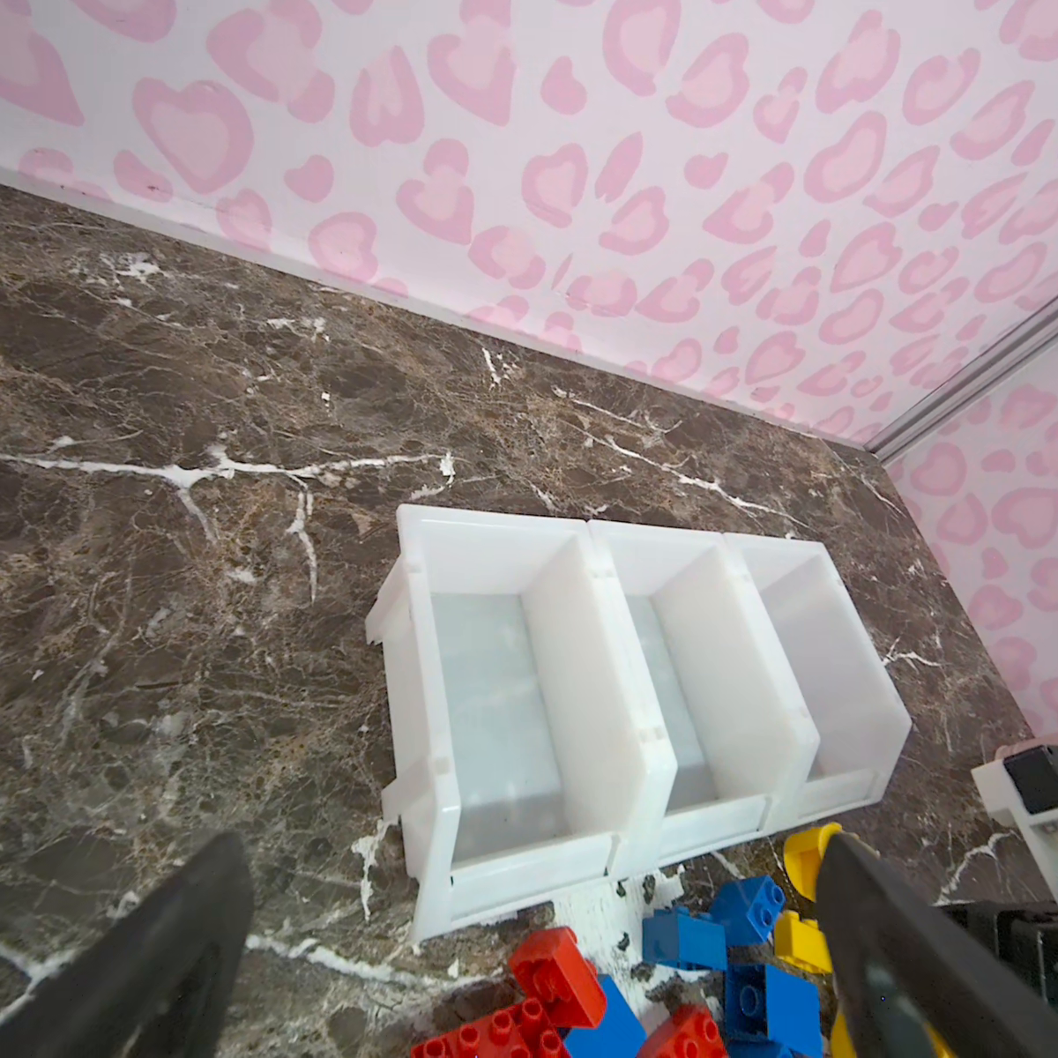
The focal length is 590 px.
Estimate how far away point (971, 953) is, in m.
0.069
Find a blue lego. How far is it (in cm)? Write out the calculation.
Location: (682, 938)
Edges: (642, 936), (726, 940)
Apparent size = √((726 − 642)² + (940 − 936)²) = 84 px
Actual size ≈ 4.5 cm
Depth = focal length × actual size / apparent size = 590 × 4.5 / 84 = 31.6 cm
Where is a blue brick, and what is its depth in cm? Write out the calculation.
Location: (771, 1001)
Edges: (725, 1009), (819, 1012)
Apparent size = √((819 − 725)² + (1012 − 1009)²) = 94 px
Actual size ≈ 5.1 cm
Depth = focal length × actual size / apparent size = 590 × 5.1 / 94 = 32.0 cm
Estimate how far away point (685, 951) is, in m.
0.309
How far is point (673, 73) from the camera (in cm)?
44.7
